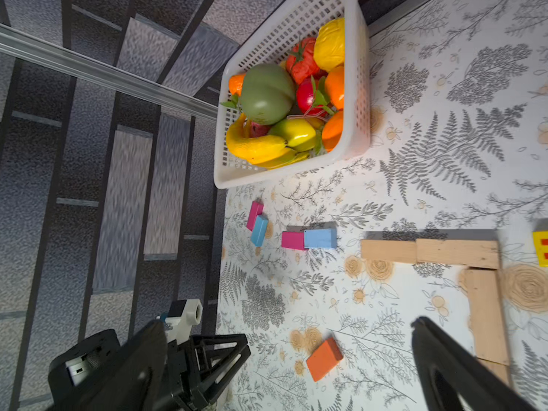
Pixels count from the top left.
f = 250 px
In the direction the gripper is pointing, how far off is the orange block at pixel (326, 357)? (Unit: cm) 16.6
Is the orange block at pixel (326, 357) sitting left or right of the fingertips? right
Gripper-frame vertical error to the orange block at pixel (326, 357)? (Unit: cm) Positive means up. -28.6
